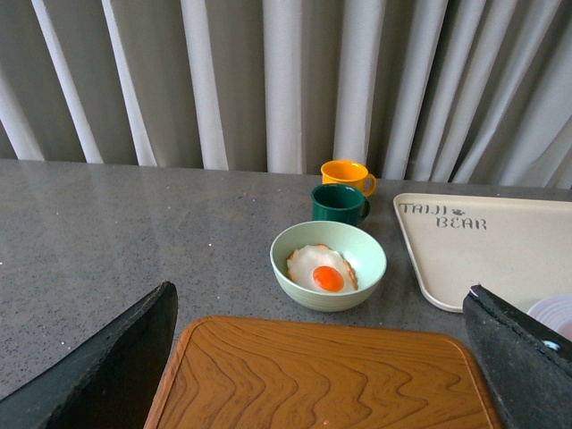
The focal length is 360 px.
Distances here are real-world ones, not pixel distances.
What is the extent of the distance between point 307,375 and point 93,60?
632 mm

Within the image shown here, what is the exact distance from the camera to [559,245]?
50.5cm

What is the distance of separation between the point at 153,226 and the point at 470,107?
538mm

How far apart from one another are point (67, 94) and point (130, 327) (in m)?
0.703

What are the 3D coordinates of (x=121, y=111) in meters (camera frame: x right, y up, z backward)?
(-0.318, 0.210, -0.689)

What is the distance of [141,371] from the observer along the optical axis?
0.262 feet

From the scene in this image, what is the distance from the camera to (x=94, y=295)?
414 millimetres

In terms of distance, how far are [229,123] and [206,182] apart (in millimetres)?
116

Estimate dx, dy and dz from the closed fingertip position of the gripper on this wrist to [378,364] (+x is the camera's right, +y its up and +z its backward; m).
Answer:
(0.077, -0.112, -0.226)

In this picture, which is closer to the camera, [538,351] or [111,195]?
[538,351]

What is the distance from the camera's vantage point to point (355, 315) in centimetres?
39.3

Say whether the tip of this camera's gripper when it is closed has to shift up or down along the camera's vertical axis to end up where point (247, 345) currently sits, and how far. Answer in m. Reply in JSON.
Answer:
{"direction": "down", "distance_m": 0.100}

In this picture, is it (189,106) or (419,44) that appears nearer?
(419,44)

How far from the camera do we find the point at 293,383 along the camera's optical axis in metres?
0.309

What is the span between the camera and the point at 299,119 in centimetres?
62.1

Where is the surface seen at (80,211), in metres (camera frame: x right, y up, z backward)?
(-0.331, 0.013, -0.574)

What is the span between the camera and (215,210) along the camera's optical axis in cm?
57.9

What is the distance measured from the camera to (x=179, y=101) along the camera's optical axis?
0.665m

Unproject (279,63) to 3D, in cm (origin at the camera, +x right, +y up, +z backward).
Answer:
(-1.0, 24.9, -57.0)

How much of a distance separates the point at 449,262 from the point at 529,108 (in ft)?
1.109

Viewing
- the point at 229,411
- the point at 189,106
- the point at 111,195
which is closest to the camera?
the point at 229,411

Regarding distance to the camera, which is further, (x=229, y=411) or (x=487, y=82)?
(x=487, y=82)

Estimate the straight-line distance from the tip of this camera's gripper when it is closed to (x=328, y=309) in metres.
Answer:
0.271

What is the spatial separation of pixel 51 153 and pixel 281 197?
0.511 m

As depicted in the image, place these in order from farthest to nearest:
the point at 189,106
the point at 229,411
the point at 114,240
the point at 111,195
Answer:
1. the point at 189,106
2. the point at 111,195
3. the point at 114,240
4. the point at 229,411

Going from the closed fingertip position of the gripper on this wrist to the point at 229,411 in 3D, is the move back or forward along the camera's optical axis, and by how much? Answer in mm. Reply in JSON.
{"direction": "forward", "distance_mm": 186}

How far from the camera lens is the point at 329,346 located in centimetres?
34.3
